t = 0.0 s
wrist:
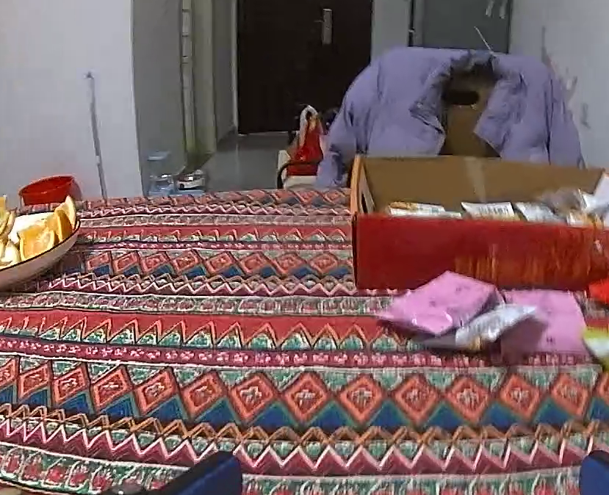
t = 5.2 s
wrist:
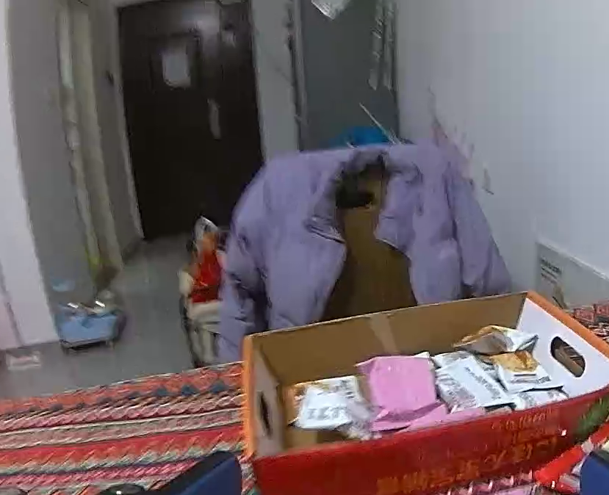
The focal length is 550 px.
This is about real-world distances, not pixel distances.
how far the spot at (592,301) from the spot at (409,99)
1.786 m
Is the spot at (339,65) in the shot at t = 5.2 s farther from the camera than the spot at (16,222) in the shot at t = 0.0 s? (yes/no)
yes
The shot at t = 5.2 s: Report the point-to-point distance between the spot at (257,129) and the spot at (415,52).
2.355 m
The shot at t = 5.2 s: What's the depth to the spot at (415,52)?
2.568 m
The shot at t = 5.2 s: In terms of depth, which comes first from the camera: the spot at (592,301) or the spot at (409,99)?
the spot at (592,301)
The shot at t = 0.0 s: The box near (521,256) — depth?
0.457 m
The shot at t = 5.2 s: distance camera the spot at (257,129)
4.726 m
